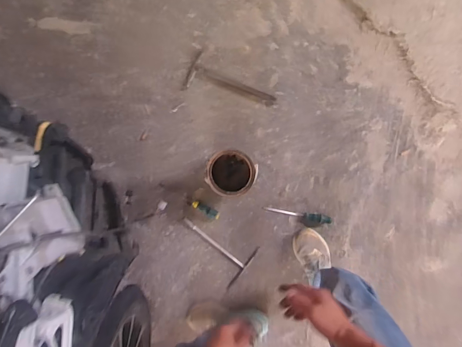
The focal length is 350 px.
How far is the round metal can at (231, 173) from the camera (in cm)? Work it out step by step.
Endpoints: (205, 173), (258, 173)
Actual size ≈ 18.1 cm
Apparent size = 258 - 205 = 53 px
Depth = focal length × actual size / apparent size = 350 × 18.1 / 53 = 119.5 cm
